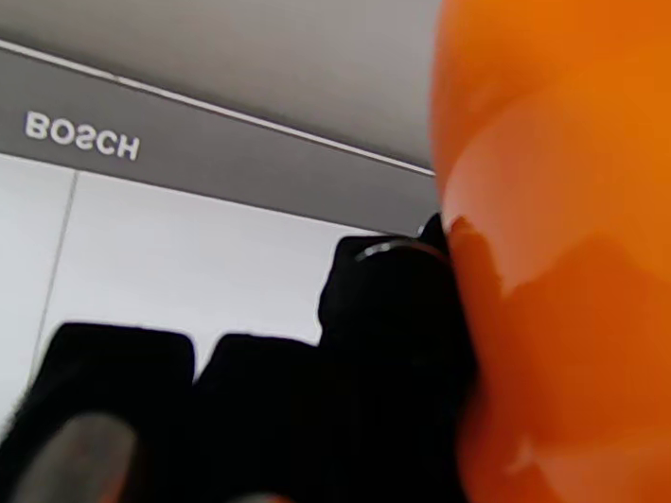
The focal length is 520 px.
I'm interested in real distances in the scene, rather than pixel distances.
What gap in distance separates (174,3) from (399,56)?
0.123 meters

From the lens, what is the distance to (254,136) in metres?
0.278

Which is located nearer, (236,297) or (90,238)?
(90,238)

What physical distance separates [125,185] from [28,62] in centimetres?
6.9

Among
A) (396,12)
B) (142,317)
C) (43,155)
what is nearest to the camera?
(43,155)

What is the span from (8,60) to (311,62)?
0.469 feet

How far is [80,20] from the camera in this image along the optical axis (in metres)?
0.222

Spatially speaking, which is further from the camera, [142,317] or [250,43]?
[142,317]

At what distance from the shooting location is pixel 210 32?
9.63 inches

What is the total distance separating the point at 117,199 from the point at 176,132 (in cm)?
4.6

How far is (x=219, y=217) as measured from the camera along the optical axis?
0.296 m

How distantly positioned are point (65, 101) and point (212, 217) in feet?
0.320

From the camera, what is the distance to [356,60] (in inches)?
11.01

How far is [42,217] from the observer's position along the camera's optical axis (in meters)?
0.253

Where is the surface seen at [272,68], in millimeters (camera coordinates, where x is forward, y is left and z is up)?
(265, 33, 95)

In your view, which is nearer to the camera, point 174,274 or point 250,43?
point 250,43

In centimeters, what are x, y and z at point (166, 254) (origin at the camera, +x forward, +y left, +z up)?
(29.5, 9.9, -0.2)

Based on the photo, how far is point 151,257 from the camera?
29.2 centimetres

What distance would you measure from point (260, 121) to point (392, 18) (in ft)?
0.289

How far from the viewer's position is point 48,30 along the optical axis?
22.0 cm

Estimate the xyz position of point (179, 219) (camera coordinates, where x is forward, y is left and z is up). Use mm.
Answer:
(284, 88, 18)

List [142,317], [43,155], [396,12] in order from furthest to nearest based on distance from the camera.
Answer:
[142,317] → [396,12] → [43,155]

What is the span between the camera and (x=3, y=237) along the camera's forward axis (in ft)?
0.839
